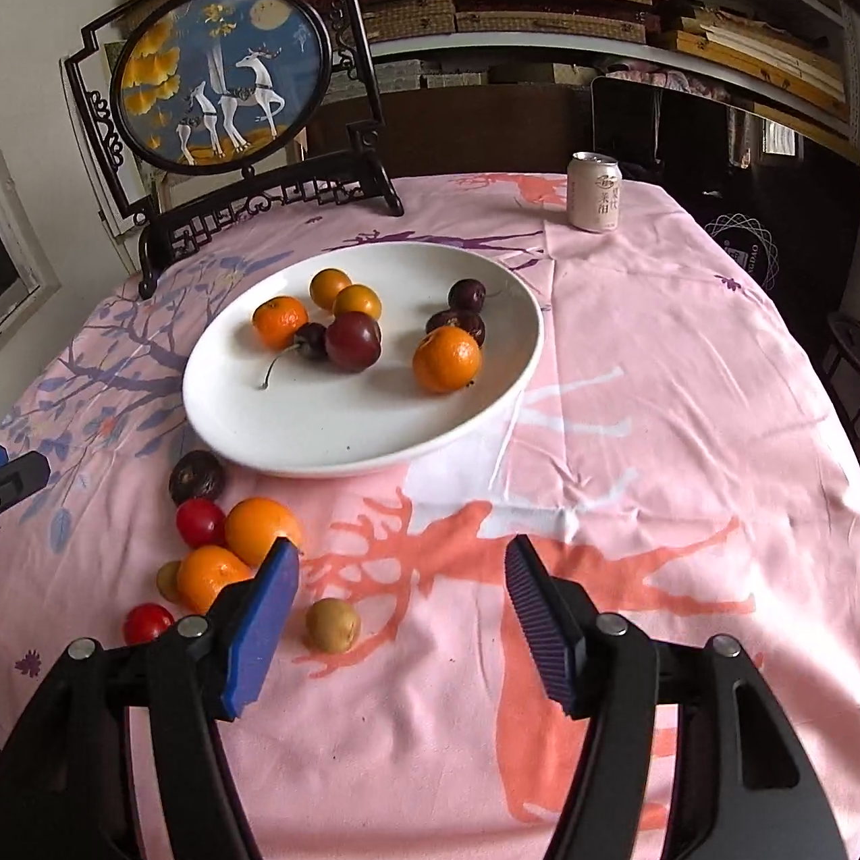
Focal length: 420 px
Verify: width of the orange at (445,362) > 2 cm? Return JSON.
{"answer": true}

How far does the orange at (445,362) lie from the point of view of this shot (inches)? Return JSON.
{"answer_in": 9.2}

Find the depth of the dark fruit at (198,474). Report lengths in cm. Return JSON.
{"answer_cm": 22.8}

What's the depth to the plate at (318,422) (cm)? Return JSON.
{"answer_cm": 25.9}

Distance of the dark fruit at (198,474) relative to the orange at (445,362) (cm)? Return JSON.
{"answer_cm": 16.2}

